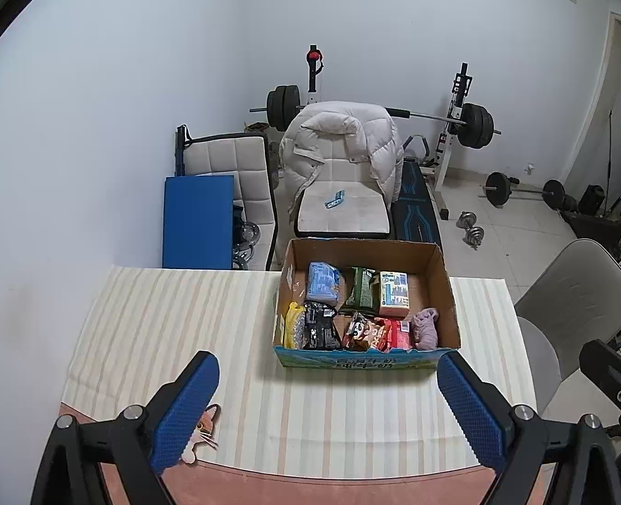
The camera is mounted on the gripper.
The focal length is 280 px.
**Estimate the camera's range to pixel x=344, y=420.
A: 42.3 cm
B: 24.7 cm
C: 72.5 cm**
A

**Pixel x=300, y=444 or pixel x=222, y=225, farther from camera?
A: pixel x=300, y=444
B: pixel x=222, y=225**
B

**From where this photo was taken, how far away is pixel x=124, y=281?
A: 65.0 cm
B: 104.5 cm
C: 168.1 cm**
A

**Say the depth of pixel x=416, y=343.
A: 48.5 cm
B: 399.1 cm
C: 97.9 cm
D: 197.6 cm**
A

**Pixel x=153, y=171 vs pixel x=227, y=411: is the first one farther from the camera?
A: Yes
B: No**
A

